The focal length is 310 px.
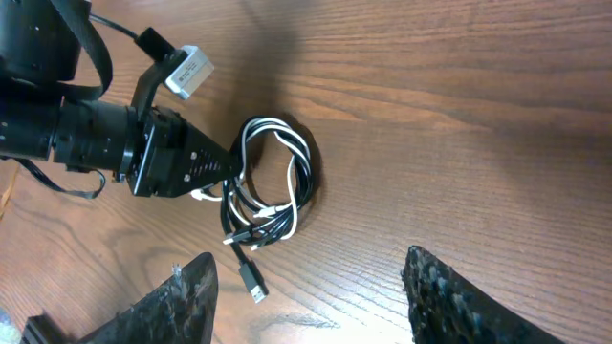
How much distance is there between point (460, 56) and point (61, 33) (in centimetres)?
29.1

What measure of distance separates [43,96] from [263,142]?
191 mm

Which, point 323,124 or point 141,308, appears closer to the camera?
point 141,308

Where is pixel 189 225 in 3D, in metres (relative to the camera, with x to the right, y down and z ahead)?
(-0.140, 0.069, 0.384)

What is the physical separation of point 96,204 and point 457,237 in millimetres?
549

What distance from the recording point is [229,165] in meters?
0.303

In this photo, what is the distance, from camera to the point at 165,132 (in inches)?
9.60

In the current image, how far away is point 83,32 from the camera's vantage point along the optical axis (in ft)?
0.675

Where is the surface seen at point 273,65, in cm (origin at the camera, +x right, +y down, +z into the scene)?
(-3.5, -12.4, 36.5)

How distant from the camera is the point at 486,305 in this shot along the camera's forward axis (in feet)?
0.200

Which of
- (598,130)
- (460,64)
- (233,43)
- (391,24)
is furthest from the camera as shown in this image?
(233,43)

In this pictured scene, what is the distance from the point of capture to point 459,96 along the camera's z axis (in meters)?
0.246

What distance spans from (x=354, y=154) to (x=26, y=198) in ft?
2.598

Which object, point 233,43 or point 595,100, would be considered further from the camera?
point 233,43

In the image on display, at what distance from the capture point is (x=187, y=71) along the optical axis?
0.257m

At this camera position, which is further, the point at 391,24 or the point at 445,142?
the point at 391,24

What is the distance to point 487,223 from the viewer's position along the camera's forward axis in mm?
219

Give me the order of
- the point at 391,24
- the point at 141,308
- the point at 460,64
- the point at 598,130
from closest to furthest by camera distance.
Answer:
the point at 141,308 → the point at 598,130 → the point at 460,64 → the point at 391,24

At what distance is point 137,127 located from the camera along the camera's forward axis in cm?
25.0

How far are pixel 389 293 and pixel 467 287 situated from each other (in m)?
0.192

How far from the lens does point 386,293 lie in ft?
0.803

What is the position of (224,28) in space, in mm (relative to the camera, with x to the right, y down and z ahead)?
(-110, -199, 432)

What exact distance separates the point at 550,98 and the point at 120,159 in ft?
1.054
